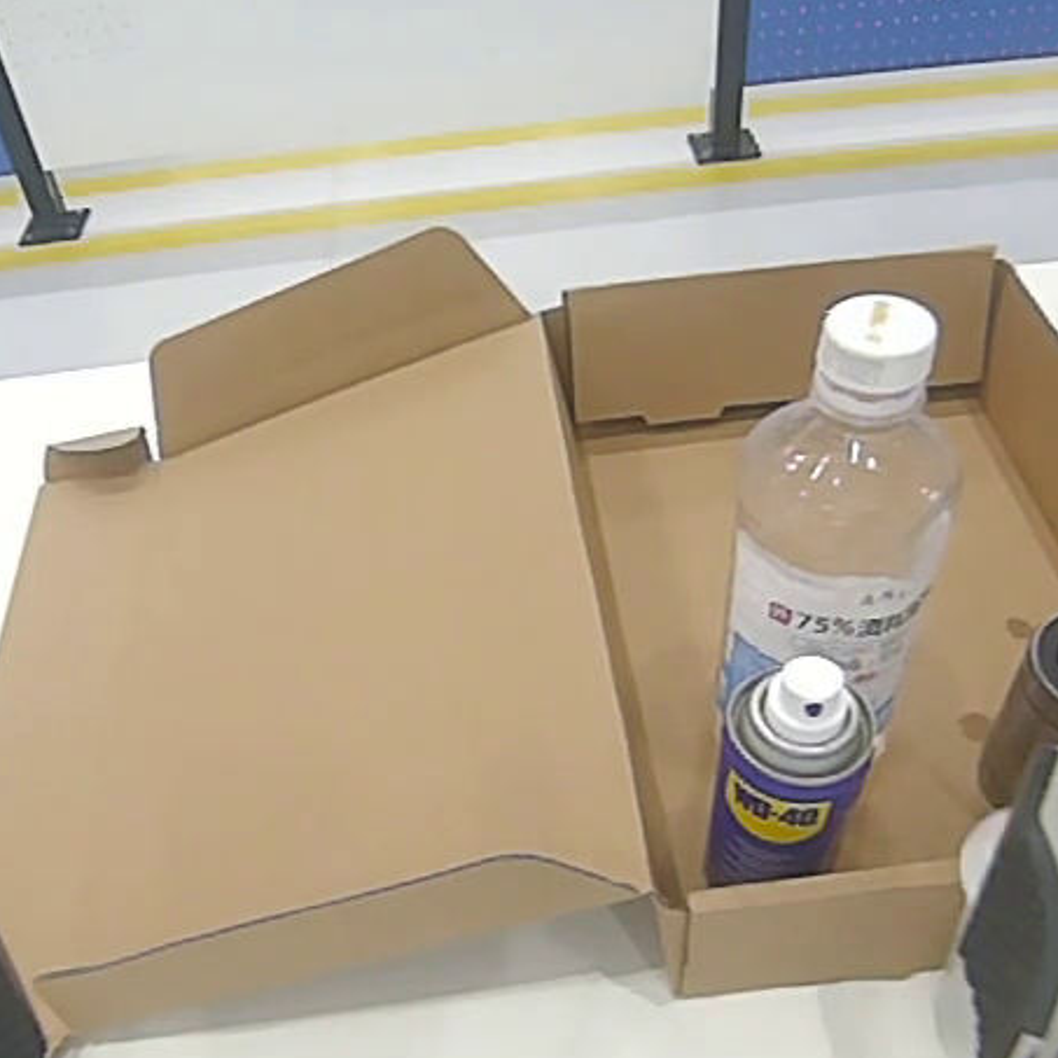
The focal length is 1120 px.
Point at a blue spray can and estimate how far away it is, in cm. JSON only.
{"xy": [797, 734], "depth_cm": 31.6}
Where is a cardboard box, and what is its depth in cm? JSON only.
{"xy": [351, 673], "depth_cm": 42.5}
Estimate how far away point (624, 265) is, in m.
2.12
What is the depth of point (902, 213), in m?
2.15
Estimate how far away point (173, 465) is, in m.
0.56
